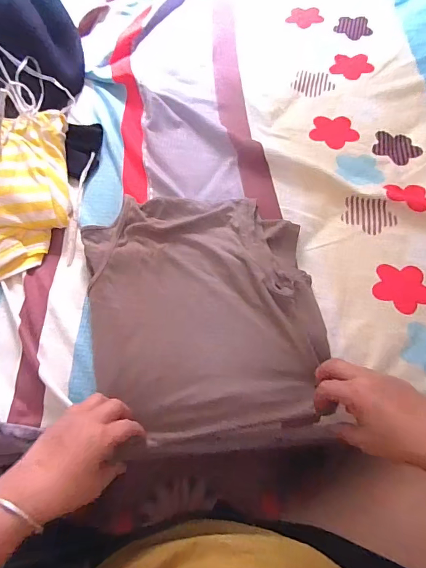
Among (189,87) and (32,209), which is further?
(189,87)

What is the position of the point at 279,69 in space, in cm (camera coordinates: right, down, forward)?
(11.1, -35.5, 63.9)

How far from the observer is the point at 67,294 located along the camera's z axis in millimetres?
482

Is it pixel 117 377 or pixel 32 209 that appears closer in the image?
pixel 117 377

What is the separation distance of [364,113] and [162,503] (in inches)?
33.46

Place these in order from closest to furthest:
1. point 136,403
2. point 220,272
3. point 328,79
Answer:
1. point 136,403
2. point 220,272
3. point 328,79

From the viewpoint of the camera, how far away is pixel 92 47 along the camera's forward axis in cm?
66.1

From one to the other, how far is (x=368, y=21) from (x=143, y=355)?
686mm

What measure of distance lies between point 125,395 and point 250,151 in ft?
1.239

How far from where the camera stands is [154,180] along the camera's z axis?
553 mm

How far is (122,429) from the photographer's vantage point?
370 millimetres

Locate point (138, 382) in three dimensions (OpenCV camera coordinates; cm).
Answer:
(-8.3, 11.1, 42.8)

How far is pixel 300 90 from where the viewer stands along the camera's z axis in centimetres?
61.5

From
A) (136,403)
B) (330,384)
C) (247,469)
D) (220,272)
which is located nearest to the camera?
(330,384)

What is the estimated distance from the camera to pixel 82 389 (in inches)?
17.16

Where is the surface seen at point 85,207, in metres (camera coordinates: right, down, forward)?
(-0.177, -0.106, 0.531)

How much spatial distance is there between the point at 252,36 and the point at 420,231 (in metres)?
0.454

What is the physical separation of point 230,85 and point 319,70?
0.150 metres

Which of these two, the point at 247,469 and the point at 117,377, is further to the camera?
the point at 247,469

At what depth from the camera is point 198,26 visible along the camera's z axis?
2.251 ft

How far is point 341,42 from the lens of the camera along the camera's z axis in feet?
2.161

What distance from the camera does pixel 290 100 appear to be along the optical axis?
608mm

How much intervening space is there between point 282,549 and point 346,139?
20.89 inches
